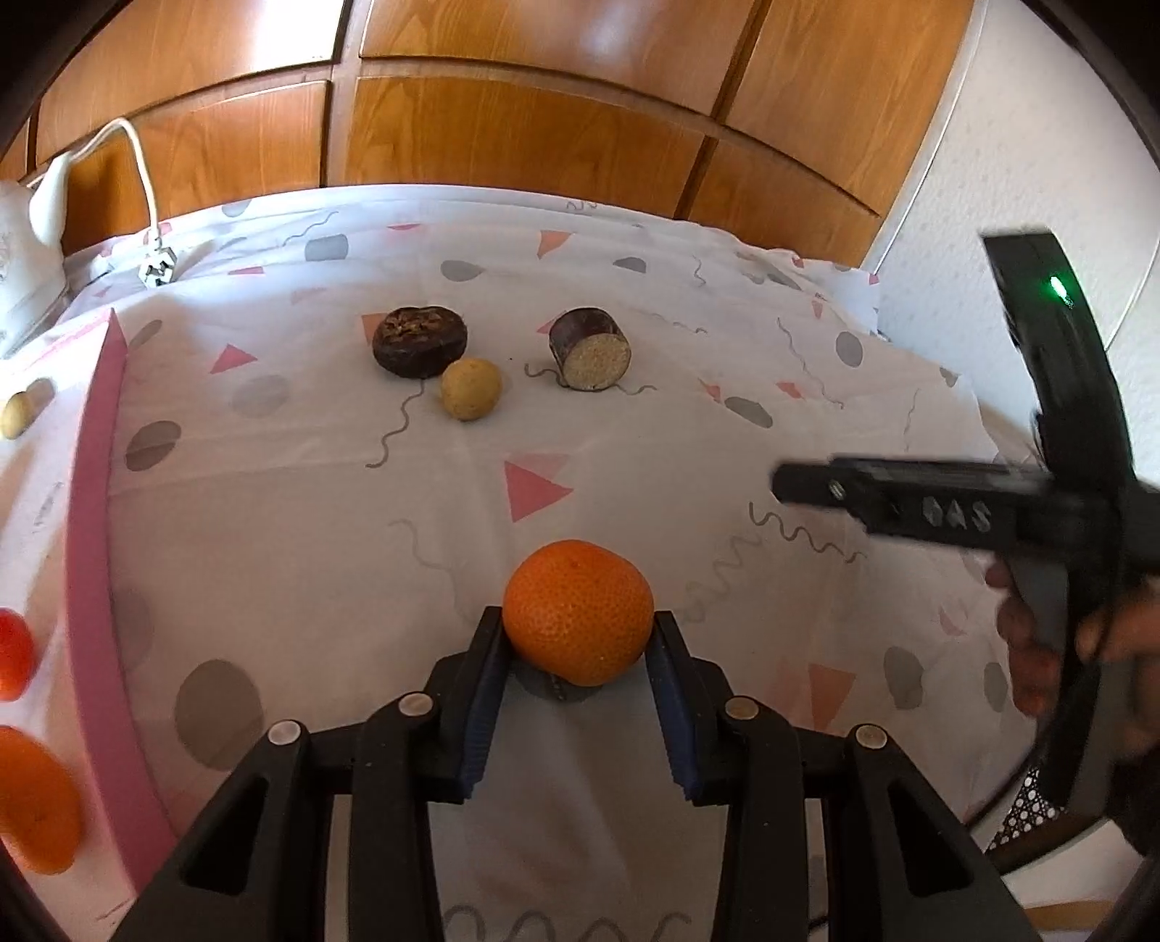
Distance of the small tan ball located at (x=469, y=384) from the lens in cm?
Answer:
Approx. 16.9 cm.
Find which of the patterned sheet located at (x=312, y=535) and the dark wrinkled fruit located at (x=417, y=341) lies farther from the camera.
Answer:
The dark wrinkled fruit.
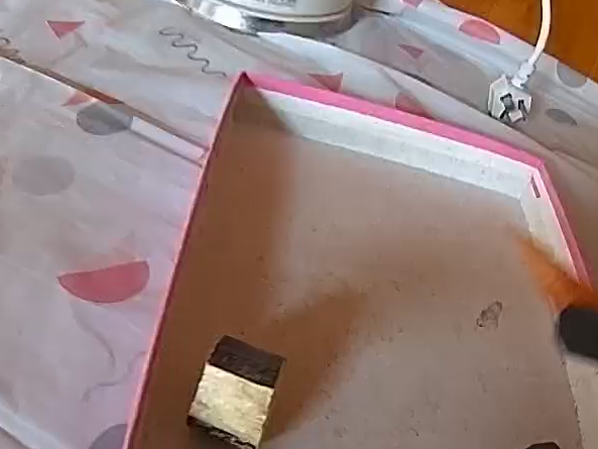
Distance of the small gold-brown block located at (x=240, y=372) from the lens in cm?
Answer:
Approx. 19.3 cm.
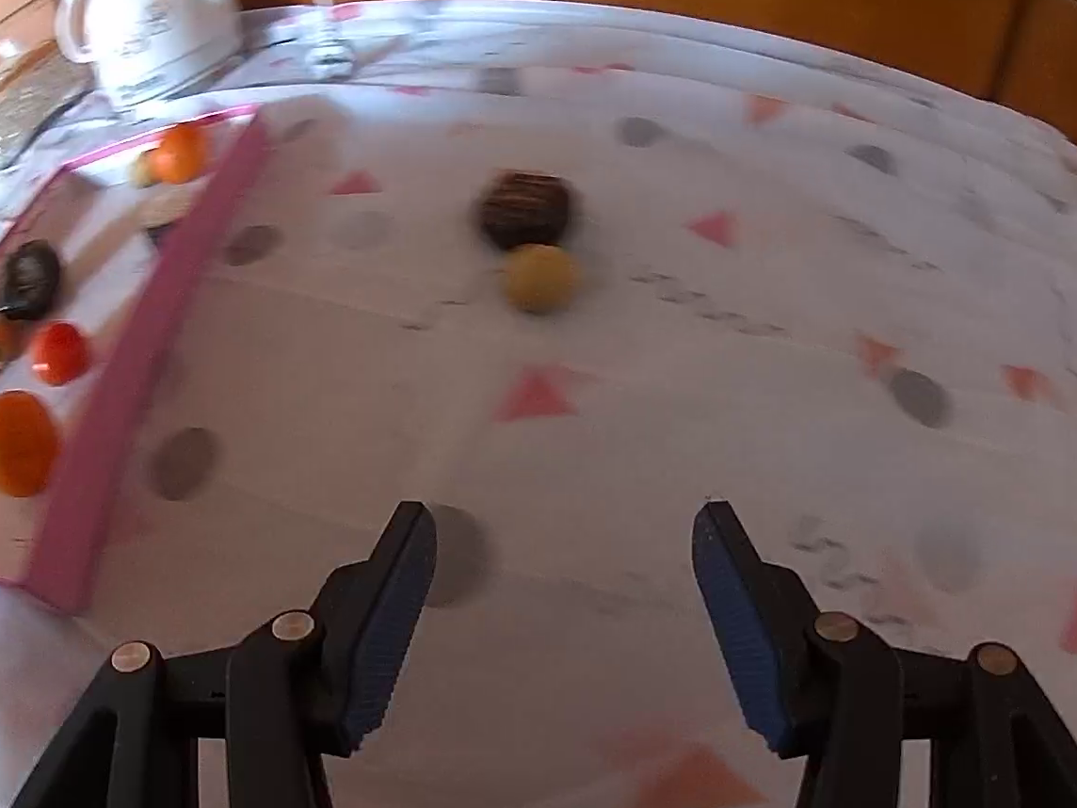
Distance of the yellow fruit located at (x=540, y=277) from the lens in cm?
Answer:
Approx. 21.6 cm.
